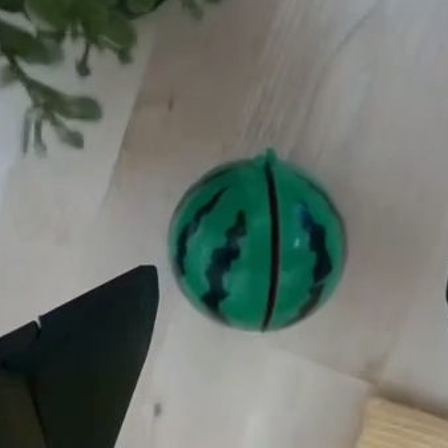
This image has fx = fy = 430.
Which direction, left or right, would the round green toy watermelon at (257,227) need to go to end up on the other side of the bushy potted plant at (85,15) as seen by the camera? left
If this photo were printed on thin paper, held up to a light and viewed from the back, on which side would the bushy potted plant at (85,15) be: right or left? right
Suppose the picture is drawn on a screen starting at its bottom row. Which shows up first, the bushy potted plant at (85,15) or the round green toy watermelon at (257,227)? the round green toy watermelon
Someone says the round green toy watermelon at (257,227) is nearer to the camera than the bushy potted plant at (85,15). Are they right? no
